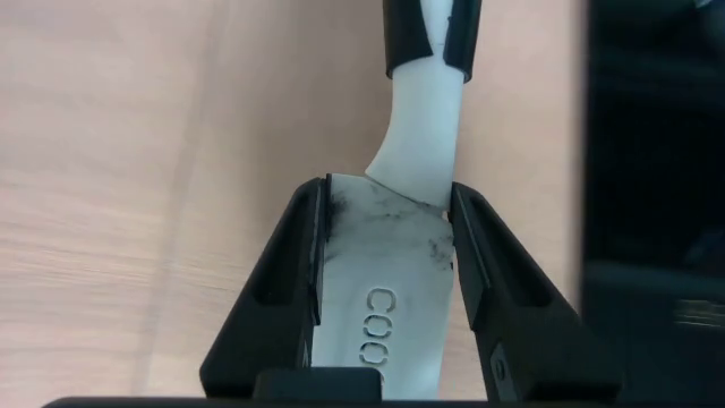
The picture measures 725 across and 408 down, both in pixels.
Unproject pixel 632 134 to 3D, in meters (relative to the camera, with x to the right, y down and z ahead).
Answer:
(0.156, -0.039, 0.210)

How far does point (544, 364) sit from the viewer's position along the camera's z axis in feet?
0.224

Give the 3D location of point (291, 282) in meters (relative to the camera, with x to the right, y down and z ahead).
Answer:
(-0.016, 0.019, 0.088)

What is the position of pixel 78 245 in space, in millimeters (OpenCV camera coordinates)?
(-140, 22, 184)

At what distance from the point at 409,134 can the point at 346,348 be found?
71mm

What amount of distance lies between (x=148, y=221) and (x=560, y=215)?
0.708ft

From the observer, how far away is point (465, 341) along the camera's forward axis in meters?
0.184

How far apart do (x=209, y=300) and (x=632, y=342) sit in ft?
0.709

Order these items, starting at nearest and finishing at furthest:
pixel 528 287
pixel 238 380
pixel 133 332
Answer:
pixel 238 380, pixel 528 287, pixel 133 332

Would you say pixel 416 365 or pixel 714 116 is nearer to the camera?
pixel 416 365

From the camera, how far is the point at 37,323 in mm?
176

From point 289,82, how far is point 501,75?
121mm

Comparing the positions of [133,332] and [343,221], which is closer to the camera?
[343,221]

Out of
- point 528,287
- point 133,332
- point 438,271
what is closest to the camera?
point 528,287

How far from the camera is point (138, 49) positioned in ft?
0.675

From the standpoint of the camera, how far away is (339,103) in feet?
0.676

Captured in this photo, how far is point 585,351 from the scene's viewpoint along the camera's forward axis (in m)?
0.070

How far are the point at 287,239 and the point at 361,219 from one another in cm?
2.8

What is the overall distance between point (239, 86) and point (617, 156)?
0.215m

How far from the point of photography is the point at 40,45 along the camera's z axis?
0.666ft

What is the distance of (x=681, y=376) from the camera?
187 mm

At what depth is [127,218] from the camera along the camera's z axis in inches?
7.39

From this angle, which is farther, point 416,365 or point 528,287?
point 416,365
